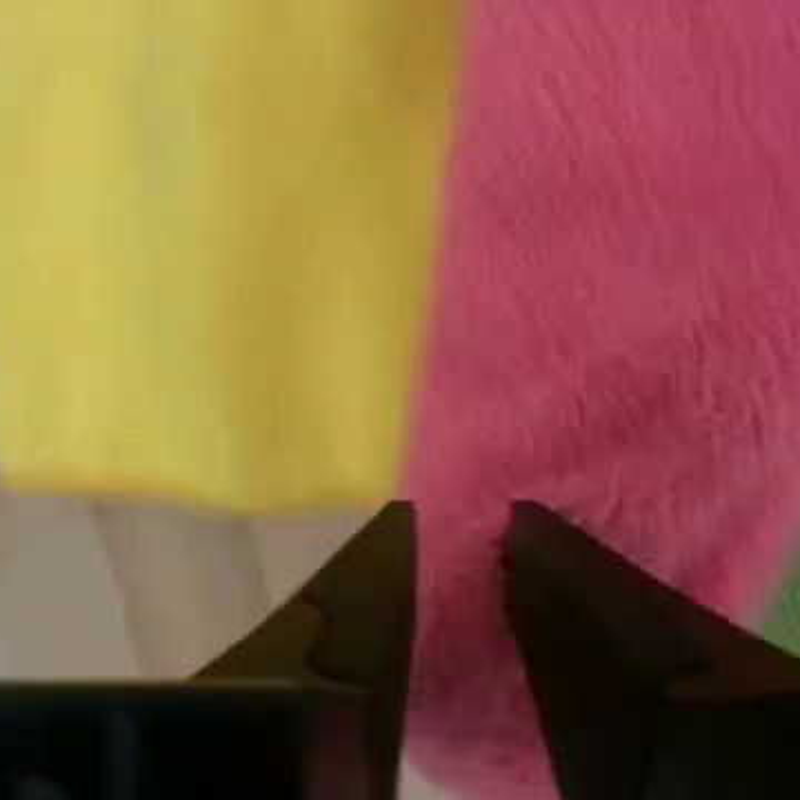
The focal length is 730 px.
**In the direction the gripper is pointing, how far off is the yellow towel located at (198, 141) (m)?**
~0.073 m.

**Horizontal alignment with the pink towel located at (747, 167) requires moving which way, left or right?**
Right.

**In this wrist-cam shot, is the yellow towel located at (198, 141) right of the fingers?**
No.

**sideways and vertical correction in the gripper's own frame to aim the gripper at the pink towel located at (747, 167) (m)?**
0.039 m to the right, 0.052 m up.

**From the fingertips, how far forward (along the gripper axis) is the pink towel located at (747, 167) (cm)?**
~1.4 cm.

